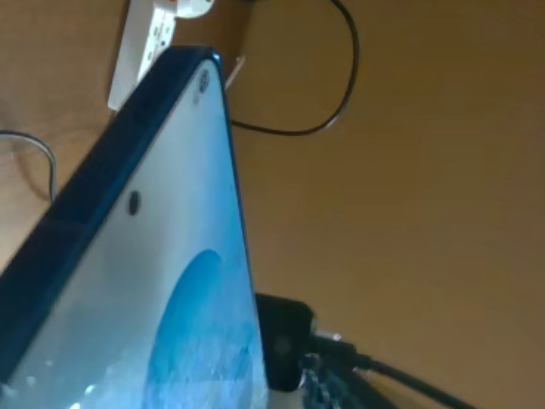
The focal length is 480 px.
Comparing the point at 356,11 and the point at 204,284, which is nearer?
the point at 204,284

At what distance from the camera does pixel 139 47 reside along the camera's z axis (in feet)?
1.362

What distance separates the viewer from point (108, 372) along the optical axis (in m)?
0.058

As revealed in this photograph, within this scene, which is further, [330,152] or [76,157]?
[330,152]

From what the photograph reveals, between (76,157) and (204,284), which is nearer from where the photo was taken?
(204,284)

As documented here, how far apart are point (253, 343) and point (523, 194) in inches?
27.86

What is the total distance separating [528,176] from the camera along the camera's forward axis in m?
0.744

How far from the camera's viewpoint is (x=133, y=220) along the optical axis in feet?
0.195

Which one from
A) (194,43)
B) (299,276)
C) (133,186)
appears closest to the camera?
(133,186)

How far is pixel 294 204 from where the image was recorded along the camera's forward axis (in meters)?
0.828

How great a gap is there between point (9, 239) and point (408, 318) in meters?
0.664

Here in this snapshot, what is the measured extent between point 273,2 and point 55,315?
0.778 m

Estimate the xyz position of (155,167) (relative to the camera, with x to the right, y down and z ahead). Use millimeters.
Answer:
(-16, -5, 64)

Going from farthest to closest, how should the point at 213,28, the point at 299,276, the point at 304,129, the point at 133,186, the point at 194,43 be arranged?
the point at 299,276 > the point at 304,129 > the point at 213,28 > the point at 194,43 > the point at 133,186

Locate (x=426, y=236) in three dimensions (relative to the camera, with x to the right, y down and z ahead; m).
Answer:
(0.237, 0.051, 0.796)

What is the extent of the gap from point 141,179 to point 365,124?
0.738 m

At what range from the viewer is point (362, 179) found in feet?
2.599

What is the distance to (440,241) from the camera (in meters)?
0.793

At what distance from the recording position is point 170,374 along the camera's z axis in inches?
3.16

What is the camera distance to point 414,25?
28.44 inches

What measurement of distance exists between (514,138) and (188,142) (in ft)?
2.466

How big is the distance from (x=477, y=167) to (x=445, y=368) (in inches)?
13.54

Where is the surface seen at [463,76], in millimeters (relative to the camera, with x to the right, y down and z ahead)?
(267, -183, 727)
